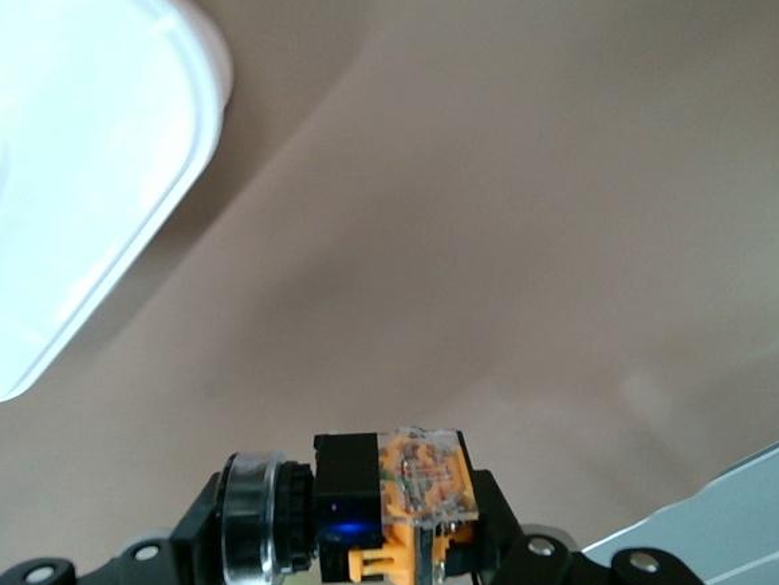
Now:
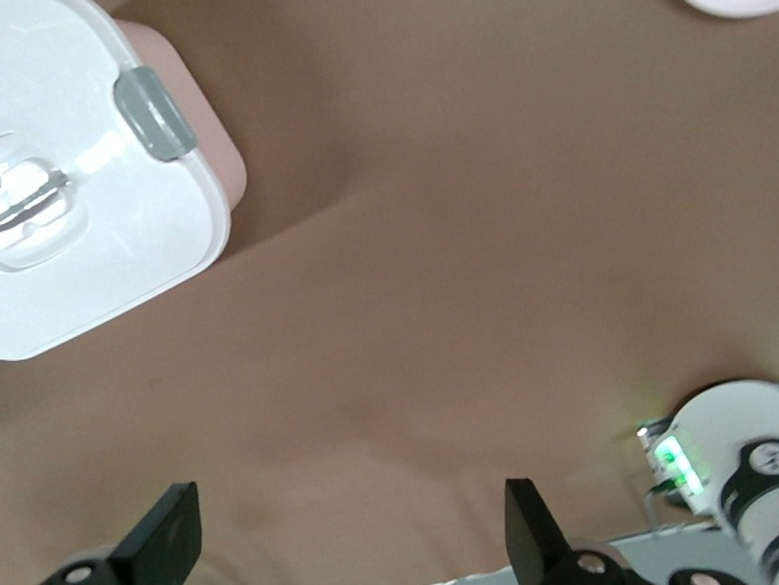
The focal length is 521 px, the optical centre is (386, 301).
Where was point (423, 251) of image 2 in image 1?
[498, 85]
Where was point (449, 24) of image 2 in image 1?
out of view
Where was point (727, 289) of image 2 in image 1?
out of view
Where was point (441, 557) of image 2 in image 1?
[618, 497]
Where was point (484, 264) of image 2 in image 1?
[591, 74]
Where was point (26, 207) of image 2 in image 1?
out of view
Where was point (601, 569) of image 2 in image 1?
on the gripper
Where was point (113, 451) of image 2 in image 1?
[191, 486]
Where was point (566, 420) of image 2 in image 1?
[752, 269]
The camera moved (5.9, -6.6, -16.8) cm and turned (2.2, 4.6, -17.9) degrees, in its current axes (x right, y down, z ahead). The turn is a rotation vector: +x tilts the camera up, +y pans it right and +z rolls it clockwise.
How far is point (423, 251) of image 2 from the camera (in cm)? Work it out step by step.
Match in image 1: (498, 85)
Lens distortion: small
Corrected for the turn = (498, 85) rotated by (-2.2, -4.6, 17.9) degrees = (510, 148)
Disparity in y = 148 - 251 = -103 px
Pixels from centre = 148 - 301 = -153 px
Depth = (focal length * move down - pixels from centre * move ahead) / disparity = (521 * (-6.6) - (-153) * (-16.8)) / (-103) = (-3438.6 - 2570.4) / (-103) = -6009 / (-103) = 58.3 cm
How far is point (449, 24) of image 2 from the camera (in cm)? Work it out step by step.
Match in image 1: out of view, so can't triangulate
Depth by eye: about 47.3 cm
